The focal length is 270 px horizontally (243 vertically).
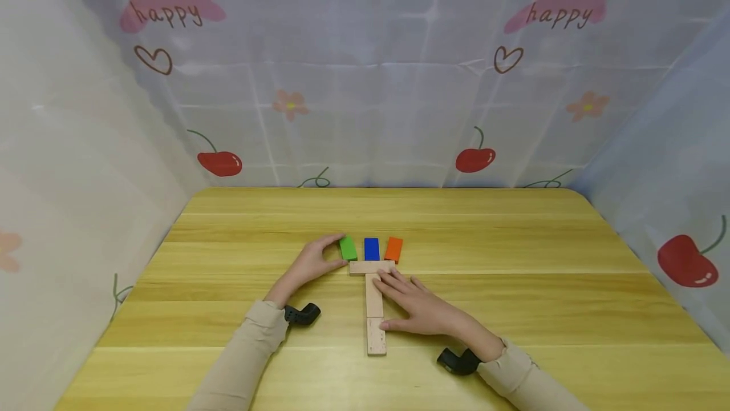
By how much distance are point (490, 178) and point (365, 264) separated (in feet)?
1.38

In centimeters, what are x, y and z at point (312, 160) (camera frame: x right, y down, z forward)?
(-12.0, -12.0, 65.3)

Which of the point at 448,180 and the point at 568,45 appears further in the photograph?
the point at 448,180

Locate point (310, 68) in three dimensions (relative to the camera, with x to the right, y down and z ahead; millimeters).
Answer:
(-94, -273, 489)

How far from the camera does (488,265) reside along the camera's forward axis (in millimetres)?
541

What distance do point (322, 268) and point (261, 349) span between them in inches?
6.43

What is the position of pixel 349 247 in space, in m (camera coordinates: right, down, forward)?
(-0.028, 0.097, 0.567)

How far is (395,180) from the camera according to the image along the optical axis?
70.2cm

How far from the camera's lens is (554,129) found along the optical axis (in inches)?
23.68

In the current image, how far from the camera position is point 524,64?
498mm

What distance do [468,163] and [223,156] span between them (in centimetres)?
58.8

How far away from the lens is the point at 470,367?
38.9cm

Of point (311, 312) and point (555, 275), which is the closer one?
point (311, 312)

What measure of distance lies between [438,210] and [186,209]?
602 mm

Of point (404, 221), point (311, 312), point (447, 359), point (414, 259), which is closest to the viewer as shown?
point (447, 359)

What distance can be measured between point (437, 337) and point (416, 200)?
345mm

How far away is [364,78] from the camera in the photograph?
499 mm

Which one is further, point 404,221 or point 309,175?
point 309,175

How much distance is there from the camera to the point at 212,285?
0.51 meters

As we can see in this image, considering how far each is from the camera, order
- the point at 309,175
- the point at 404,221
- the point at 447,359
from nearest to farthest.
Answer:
the point at 447,359 → the point at 404,221 → the point at 309,175

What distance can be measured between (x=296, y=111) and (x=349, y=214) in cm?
27.2

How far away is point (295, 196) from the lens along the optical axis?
690 mm

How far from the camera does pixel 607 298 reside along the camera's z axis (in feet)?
1.62
